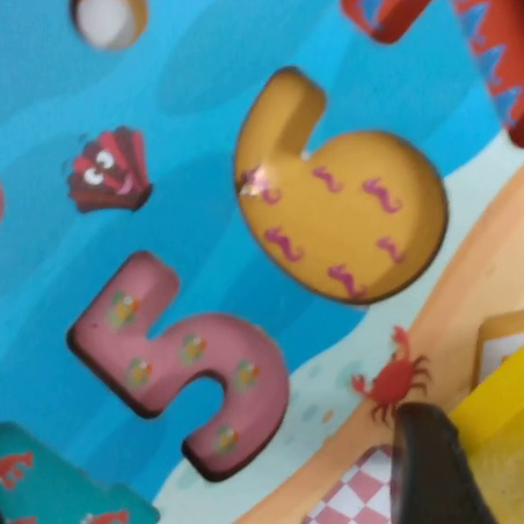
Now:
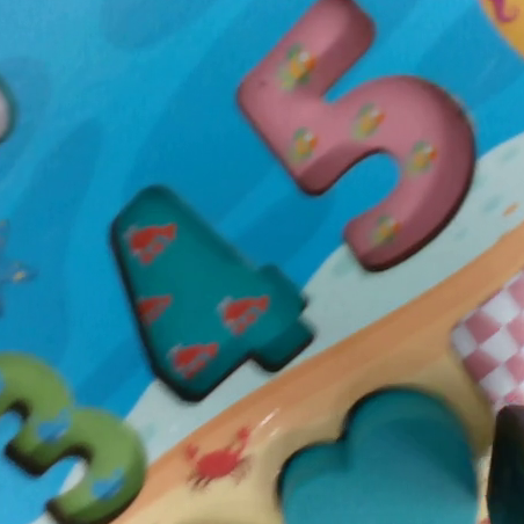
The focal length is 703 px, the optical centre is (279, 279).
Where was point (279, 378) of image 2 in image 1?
out of view
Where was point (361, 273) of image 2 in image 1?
[205, 482]
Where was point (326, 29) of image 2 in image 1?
[143, 278]
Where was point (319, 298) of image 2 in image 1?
[169, 510]
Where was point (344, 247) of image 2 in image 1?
[186, 461]
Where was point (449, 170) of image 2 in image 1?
[267, 386]
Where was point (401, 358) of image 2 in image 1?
out of view
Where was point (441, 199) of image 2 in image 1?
[265, 412]
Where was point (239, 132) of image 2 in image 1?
[75, 370]
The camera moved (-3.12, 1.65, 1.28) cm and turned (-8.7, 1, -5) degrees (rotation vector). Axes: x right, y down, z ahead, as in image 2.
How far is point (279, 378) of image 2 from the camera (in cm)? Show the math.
Match in image 1: out of view, so can't triangulate
Depth by eye ≈ 12.2 cm
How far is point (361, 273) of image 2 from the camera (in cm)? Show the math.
Match in image 1: (205, 482)
Lens distortion: small
Without the rotation = (205, 482) rotated by (8.7, -1, 5) degrees = (183, 363)
Shift in x = 183 - 361 = -178 px
Pixels from centre = 183 - 279 = -96 px
Depth = (focal length × move right - pixels from centre × move ahead) / shift = (703 × (-3.12) - (-96) × 1.28) / (-178) = (-2193.36 - (-122.88)) / (-178) = -2070.48 / (-178) = 11.6 cm
